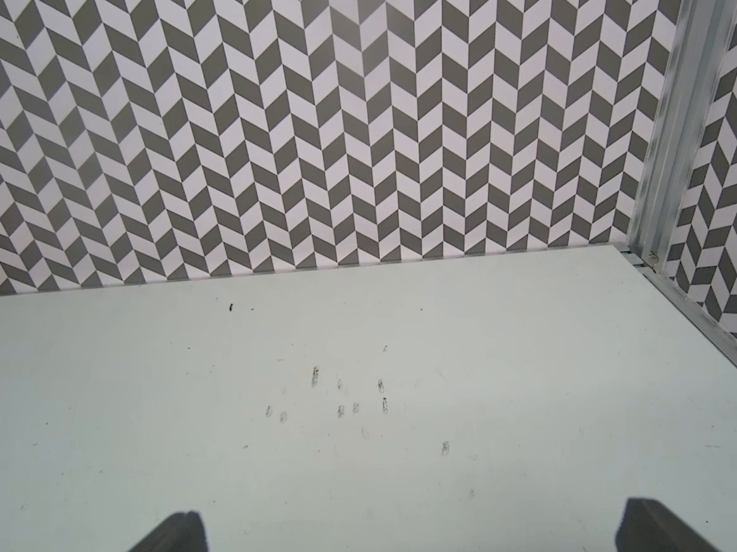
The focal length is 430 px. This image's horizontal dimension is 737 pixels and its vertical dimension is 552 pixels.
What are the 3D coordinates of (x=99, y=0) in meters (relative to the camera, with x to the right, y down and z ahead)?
(-0.237, -0.225, 0.372)

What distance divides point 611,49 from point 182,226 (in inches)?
18.45

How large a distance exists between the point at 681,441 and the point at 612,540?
9.4cm

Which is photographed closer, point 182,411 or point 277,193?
point 182,411

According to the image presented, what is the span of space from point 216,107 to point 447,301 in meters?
0.29

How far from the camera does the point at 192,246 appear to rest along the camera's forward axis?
47.7 cm

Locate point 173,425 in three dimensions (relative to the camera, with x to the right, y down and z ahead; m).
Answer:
(-0.137, 0.098, 0.295)

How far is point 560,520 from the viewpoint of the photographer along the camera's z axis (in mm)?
229

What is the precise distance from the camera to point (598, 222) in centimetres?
49.8

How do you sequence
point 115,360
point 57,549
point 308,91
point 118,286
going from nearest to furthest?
point 57,549 → point 115,360 → point 308,91 → point 118,286

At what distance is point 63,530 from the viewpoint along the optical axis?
0.23m

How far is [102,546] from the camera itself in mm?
226

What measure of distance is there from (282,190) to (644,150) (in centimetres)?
39.3

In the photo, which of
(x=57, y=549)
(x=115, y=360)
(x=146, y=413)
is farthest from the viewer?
(x=115, y=360)

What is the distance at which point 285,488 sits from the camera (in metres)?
0.25

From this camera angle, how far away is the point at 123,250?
0.47 m

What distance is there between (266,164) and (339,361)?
21.8cm

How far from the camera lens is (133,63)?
0.40 metres

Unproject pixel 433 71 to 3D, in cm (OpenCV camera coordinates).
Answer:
(6.3, -18.5, 41.5)

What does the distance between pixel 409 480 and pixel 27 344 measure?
1.192 ft

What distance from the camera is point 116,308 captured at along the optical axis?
426 millimetres

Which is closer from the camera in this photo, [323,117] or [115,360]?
[115,360]

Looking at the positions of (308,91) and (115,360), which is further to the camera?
(308,91)
